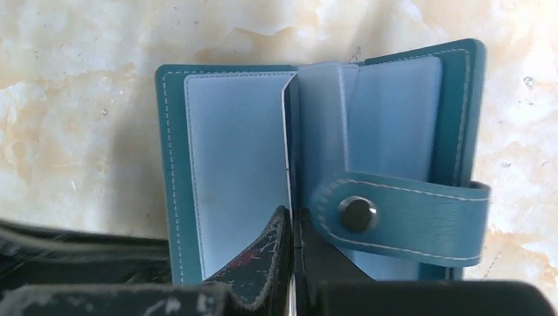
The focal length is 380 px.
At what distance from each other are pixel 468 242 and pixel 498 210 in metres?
0.079

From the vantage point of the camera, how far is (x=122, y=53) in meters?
0.190

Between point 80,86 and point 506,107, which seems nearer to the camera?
point 506,107

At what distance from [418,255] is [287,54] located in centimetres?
10.9

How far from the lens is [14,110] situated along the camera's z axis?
20.5cm

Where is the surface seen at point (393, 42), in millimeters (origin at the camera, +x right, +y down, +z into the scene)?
(52, -52, 169)

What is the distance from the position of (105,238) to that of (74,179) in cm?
5.2

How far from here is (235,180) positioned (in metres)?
0.174

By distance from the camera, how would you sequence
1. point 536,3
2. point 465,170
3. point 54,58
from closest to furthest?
point 465,170 < point 536,3 < point 54,58

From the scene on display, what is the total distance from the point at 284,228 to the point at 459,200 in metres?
0.054

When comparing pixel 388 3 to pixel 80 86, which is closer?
pixel 388 3

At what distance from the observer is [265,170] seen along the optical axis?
0.171m

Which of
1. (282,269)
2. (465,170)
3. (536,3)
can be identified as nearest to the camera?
(282,269)

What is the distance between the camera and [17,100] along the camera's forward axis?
0.203 m

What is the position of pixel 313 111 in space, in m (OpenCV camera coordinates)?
(0.014, -0.019, 0.155)

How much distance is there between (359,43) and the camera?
171mm

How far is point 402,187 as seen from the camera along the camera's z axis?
10.9 cm

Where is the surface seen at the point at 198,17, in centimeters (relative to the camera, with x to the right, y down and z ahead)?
(-3.7, -6.6, 18.1)

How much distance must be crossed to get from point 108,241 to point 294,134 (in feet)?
0.306

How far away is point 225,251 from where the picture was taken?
17.0 cm

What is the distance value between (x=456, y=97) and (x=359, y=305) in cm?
11.6

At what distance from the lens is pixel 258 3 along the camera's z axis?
0.577 feet

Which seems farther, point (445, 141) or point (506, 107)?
point (506, 107)
